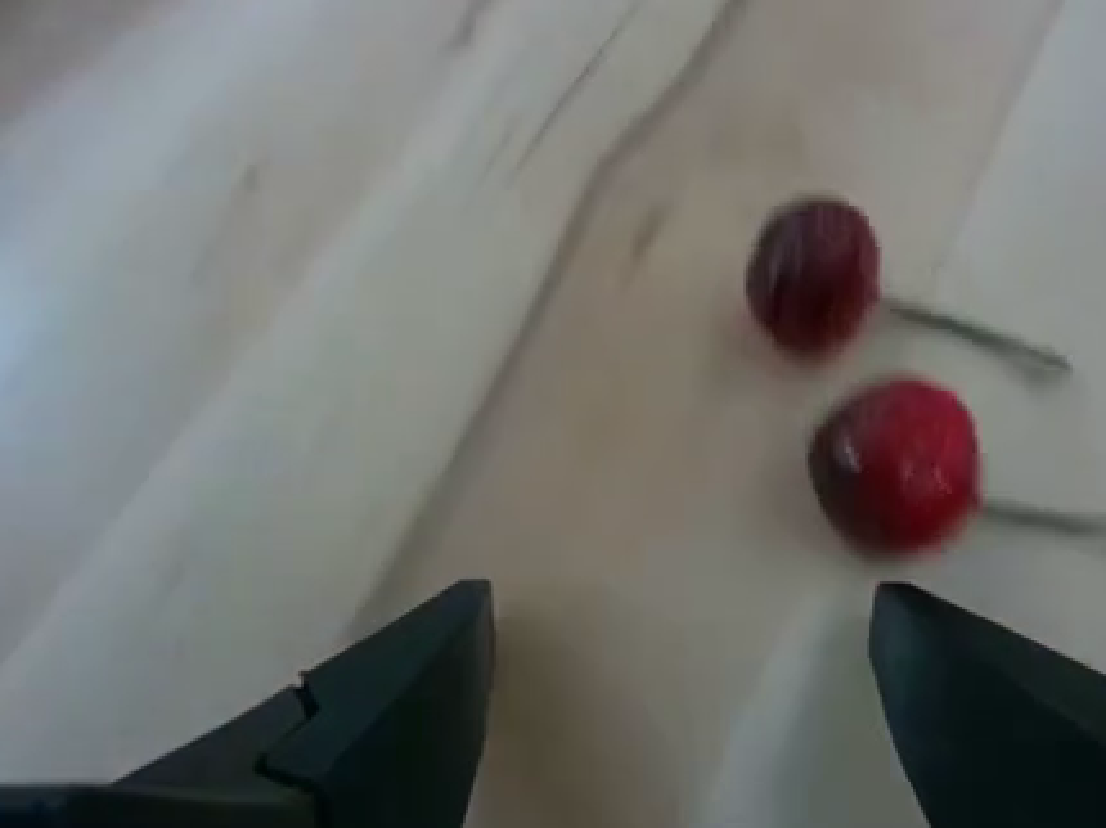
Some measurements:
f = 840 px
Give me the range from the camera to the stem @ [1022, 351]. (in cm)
13
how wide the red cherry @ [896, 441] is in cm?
2
